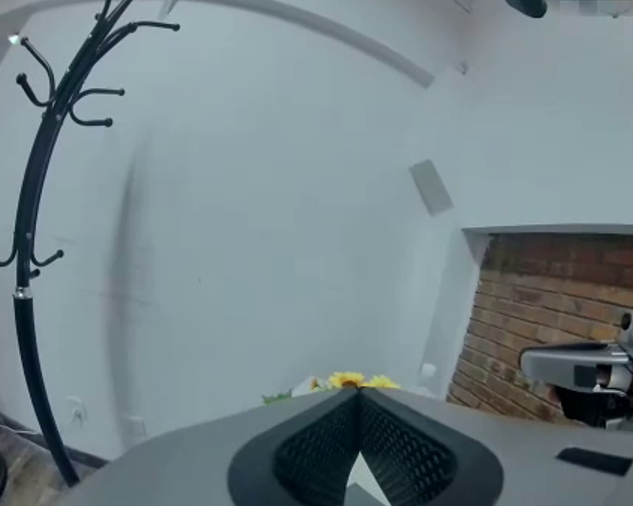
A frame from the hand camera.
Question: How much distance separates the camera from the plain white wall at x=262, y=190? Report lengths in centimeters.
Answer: about 78.6 cm

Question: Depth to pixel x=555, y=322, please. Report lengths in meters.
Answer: about 0.449 m

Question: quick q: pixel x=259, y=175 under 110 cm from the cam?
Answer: yes

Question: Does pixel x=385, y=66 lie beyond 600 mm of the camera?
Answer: yes

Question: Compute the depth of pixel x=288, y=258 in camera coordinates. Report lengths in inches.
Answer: about 31.6 in

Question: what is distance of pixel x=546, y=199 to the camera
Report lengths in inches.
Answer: about 18.3 in

